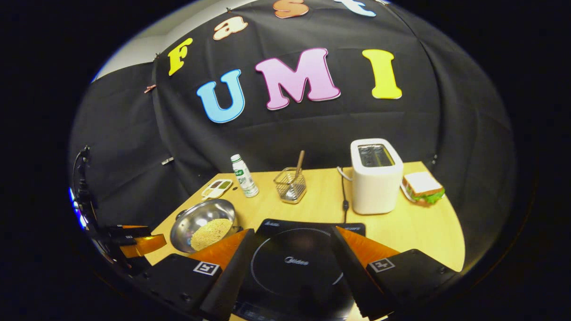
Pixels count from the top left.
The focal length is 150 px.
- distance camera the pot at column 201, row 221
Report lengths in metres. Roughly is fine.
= 0.48
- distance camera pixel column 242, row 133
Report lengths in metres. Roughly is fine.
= 0.87
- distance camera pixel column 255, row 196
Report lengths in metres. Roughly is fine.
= 0.62
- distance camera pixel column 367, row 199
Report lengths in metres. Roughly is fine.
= 0.33
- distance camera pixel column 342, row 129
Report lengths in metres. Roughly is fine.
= 0.72
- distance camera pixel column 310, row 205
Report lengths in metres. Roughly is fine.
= 0.48
